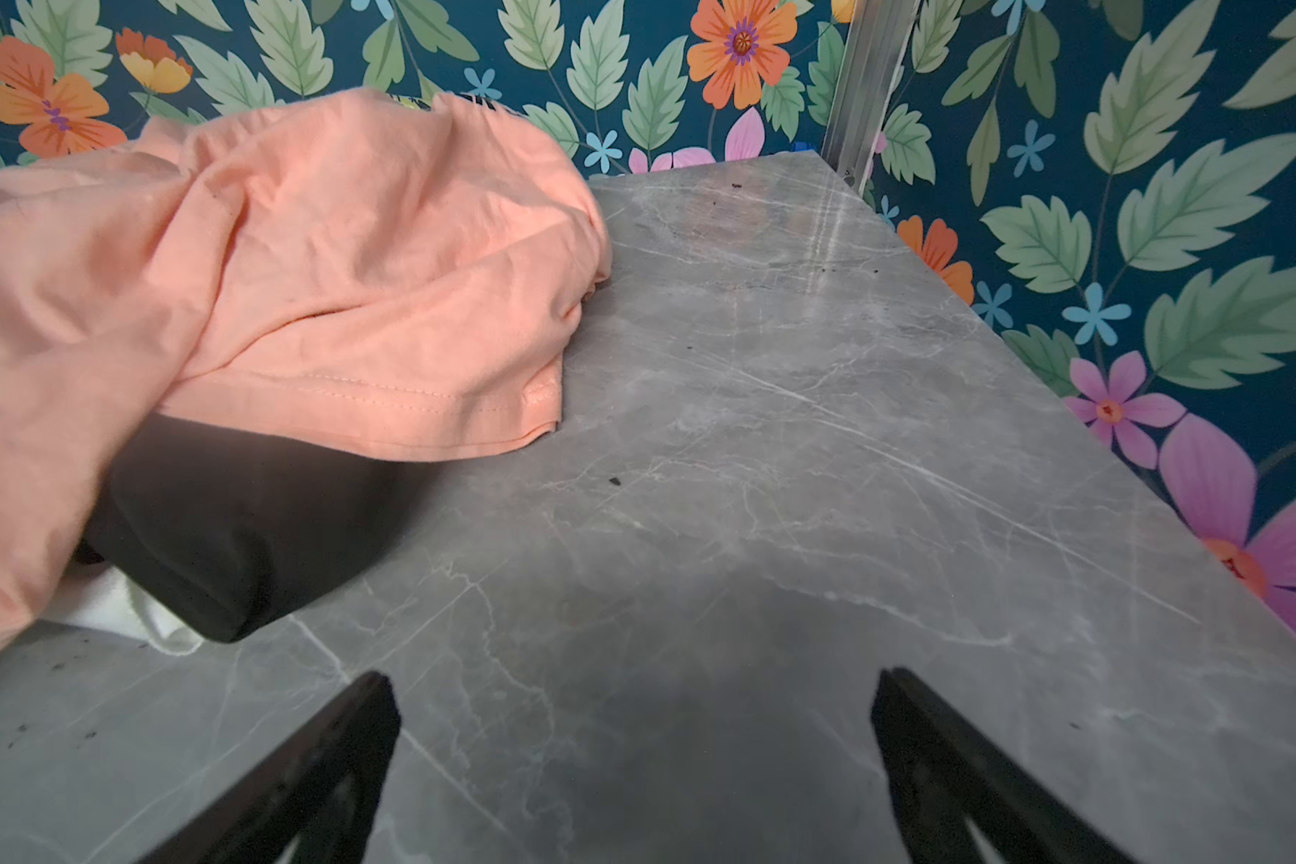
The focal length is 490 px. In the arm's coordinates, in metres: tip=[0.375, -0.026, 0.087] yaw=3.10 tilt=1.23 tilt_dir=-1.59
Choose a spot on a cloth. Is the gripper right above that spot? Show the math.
Cloth: at (322, 270)
Where the gripper would land: (640, 771)
Error right in the image ≈ -0.116 m
Error up in the image ≈ 0.140 m
Image right, in the arm's axes = (cos(yaw), sin(yaw)) = (cos(3.10), sin(3.10)) = (-0.999, 0.042)
Image up, in the arm's axes = (-sin(yaw), cos(yaw)) = (-0.042, -0.999)
Move = error right × image right + error up × image up = -0.116 × (-0.999, 0.042) + 0.140 × (-0.042, -0.999) = (0.110, -0.145) m
Target = tip + move = (0.375, -0.026) + (0.110, -0.145) = (0.485, -0.171) m
Distance to move = √(0.110² + (-0.145)²) = 0.182 m
Lined up (within 0.02 m)? 0.182 ≥ 0.02, so no
